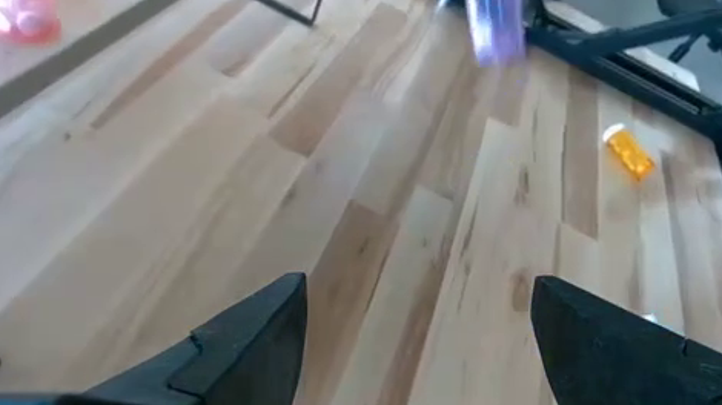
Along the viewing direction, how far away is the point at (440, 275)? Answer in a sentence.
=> From the viewpoint of this photo, the point at (440, 275) is 0.366 m away.
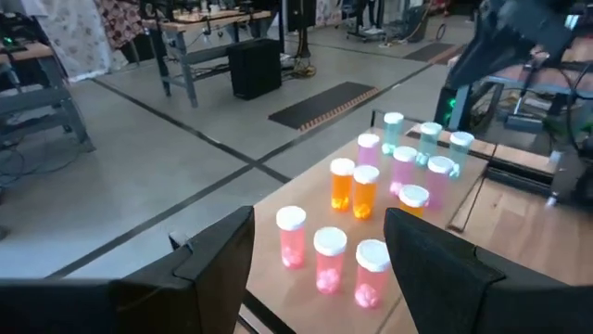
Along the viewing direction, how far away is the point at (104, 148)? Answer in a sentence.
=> From the viewpoint of this photo, the point at (104, 148) is 2.496 m away.
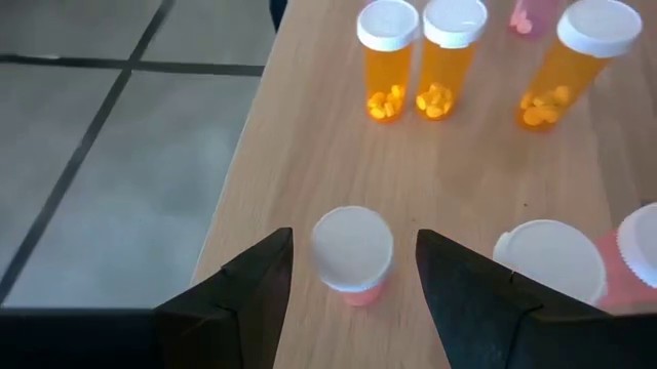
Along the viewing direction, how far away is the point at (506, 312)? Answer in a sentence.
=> From the viewpoint of this photo, the point at (506, 312) is 0.064 m away.
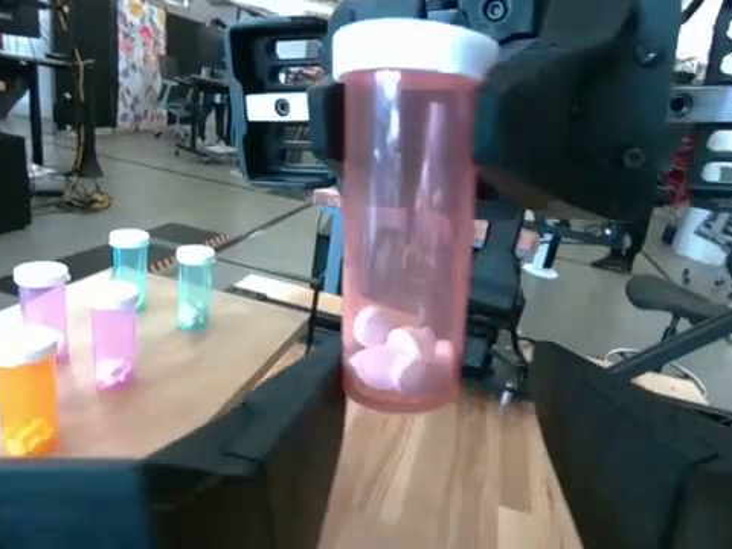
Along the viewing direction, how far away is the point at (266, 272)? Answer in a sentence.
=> From the viewpoint of this photo, the point at (266, 272) is 3.103 m away.
